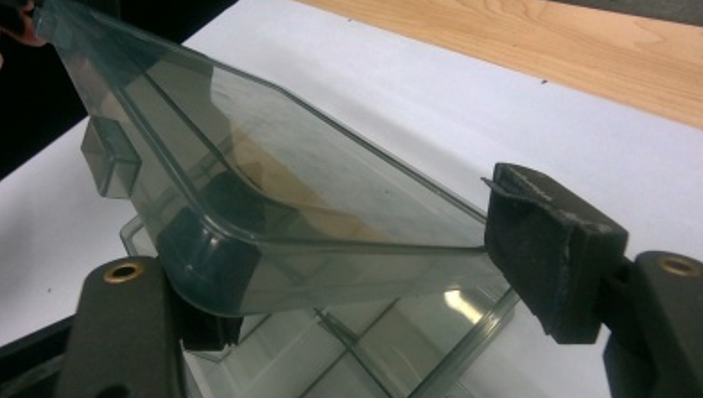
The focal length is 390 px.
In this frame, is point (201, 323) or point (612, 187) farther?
point (612, 187)

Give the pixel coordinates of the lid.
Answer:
[282,167]

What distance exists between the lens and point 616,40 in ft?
0.898

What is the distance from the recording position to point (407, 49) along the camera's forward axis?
0.316m

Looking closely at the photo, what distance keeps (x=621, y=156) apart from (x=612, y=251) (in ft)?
0.541

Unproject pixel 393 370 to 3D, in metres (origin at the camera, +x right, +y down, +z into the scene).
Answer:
(0.019, 0.079, 0.180)

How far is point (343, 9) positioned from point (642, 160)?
33.5cm

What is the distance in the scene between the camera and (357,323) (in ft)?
0.614

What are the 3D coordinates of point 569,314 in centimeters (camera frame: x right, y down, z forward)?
(4.1, 2.2, 7.3)

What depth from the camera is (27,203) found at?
0.386m

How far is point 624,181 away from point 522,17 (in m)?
0.190

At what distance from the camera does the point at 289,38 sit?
394 mm

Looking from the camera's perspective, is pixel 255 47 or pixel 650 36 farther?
pixel 255 47

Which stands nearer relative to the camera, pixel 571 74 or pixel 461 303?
pixel 461 303

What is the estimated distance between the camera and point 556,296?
7.4 centimetres

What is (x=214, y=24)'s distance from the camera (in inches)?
18.83

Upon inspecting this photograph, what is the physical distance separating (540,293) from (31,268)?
15.61 inches

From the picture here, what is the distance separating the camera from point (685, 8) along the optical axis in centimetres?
110.1
